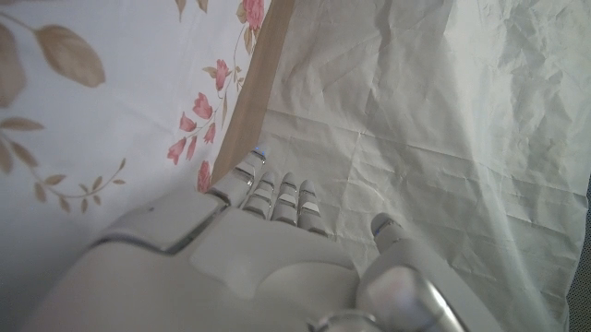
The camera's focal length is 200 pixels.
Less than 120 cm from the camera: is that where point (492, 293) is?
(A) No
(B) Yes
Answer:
(B) Yes
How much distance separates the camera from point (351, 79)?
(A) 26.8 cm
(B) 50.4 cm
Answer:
(B) 50.4 cm
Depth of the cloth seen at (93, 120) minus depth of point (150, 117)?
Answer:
-3.2 cm
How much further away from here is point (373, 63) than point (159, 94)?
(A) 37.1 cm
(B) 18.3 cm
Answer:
(A) 37.1 cm
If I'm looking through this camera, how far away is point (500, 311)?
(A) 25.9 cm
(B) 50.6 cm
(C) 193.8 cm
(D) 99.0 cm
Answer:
(B) 50.6 cm
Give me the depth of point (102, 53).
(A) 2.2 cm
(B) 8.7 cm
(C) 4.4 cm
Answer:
(B) 8.7 cm
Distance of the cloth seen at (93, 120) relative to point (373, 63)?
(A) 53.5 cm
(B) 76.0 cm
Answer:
(A) 53.5 cm
